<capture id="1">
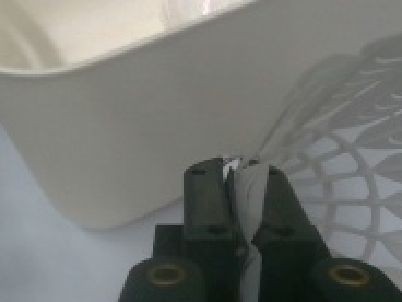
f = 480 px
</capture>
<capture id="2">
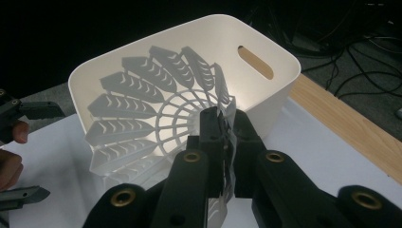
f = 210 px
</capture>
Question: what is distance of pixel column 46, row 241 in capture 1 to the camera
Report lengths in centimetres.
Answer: 26.7

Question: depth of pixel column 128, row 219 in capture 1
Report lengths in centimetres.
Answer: 26.1

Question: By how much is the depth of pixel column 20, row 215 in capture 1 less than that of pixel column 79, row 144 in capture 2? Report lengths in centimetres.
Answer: 9.2

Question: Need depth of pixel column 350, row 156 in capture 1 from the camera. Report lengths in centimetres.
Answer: 17.0

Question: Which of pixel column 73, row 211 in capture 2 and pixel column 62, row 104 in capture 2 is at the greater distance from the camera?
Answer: pixel column 62, row 104 in capture 2

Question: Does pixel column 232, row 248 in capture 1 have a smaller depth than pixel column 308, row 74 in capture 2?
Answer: Yes.

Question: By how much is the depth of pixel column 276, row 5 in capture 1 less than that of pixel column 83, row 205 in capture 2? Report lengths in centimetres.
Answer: 13.5

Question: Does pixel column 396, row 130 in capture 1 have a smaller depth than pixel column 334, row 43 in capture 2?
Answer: Yes.

